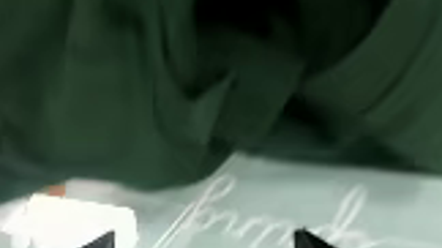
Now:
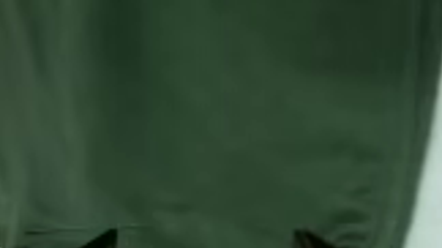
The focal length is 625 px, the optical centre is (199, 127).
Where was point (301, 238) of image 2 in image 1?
on the gripper
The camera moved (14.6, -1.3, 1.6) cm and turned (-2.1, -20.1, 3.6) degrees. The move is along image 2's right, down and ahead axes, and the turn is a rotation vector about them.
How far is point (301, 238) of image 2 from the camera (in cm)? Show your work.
Match in image 1: it moves with the camera, so can't triangulate
Depth by eye ~ 18.9 cm
